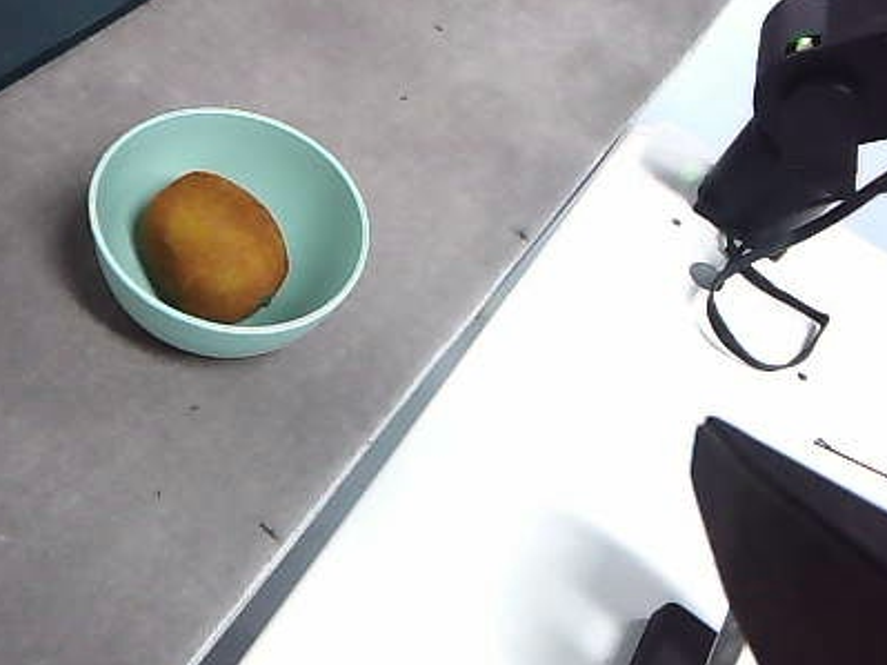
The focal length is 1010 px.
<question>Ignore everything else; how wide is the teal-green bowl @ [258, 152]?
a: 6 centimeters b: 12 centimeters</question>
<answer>b: 12 centimeters</answer>
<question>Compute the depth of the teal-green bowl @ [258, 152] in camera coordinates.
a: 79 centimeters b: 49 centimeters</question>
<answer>b: 49 centimeters</answer>
